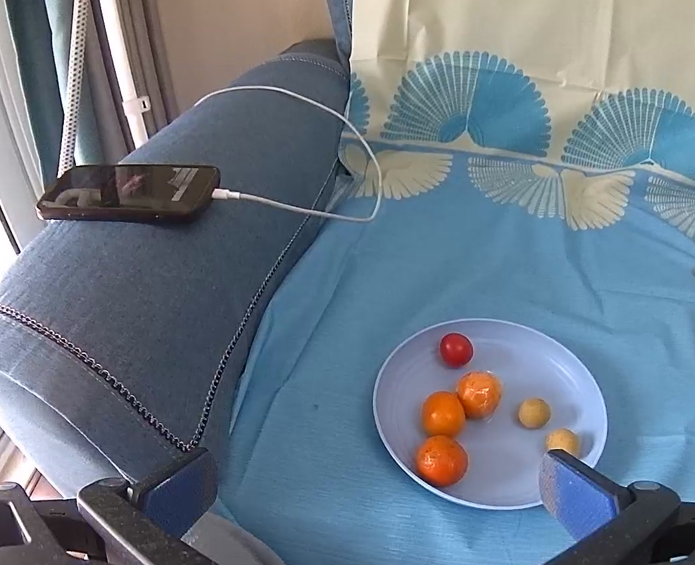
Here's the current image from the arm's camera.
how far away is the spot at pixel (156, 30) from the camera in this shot Approximately 94.3 centimetres.
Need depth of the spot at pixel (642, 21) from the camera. Approximately 58.2 centimetres.
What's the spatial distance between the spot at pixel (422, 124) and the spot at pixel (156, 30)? Approximately 65.8 centimetres.
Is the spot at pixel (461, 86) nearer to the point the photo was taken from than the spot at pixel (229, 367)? Nope.
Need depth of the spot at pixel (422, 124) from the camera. Approximately 74.0 centimetres.
